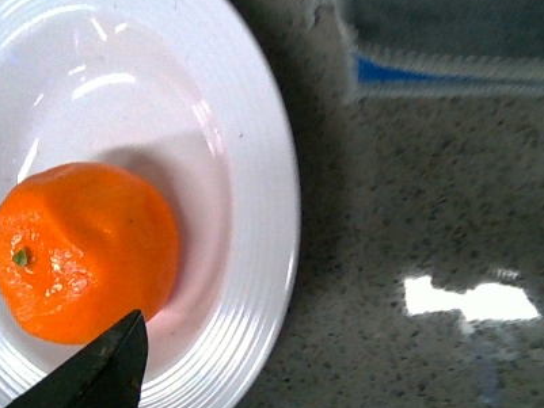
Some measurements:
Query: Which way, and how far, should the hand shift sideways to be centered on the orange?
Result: left: 9.2 centimetres
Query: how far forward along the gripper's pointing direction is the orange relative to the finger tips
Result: ~8.5 centimetres
